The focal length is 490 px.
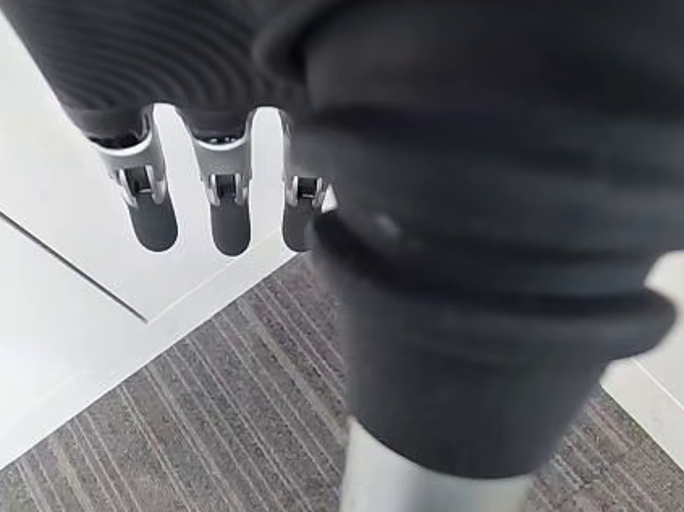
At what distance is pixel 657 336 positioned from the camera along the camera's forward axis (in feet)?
0.229

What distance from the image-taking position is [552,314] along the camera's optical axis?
63 mm

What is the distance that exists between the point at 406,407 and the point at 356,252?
0.023 m

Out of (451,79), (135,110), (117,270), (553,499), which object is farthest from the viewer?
(553,499)

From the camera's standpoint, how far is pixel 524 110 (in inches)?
2.25

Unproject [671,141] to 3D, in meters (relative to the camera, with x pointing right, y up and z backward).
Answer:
(0.037, 0.013, -0.060)

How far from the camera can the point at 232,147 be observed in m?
0.139

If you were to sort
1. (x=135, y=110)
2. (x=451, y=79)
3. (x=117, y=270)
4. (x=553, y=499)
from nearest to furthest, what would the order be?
(x=451, y=79)
(x=135, y=110)
(x=117, y=270)
(x=553, y=499)

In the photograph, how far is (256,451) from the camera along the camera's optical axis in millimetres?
566

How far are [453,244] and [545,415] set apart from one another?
0.092 ft

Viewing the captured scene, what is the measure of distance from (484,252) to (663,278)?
1.283ft

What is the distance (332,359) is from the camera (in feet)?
1.971

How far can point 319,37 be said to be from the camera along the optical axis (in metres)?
0.065

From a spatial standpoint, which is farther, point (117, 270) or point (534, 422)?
point (117, 270)

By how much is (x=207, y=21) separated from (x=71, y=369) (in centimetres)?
55.3

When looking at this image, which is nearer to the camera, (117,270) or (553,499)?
(117,270)

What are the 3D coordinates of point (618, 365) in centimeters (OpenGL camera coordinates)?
(28.9, -11.6, -53.3)

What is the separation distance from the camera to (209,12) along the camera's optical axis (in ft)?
0.230

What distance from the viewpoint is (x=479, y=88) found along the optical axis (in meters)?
0.057

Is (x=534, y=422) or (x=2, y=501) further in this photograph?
(x=2, y=501)

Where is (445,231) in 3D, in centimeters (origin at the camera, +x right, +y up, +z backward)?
(1.3, 0.3, -6.3)

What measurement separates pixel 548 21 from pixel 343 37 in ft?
0.075
